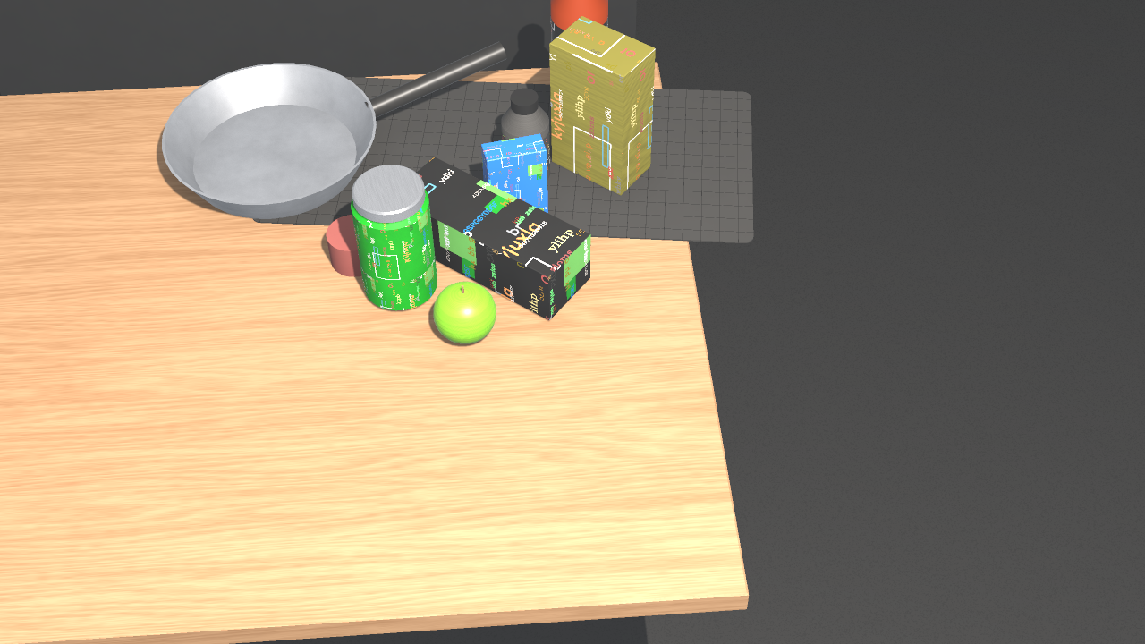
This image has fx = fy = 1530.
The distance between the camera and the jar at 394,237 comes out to 1.51m.
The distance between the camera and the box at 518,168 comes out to 1.63m.
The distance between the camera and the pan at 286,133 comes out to 1.78m.
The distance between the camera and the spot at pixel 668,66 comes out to 3.13m.
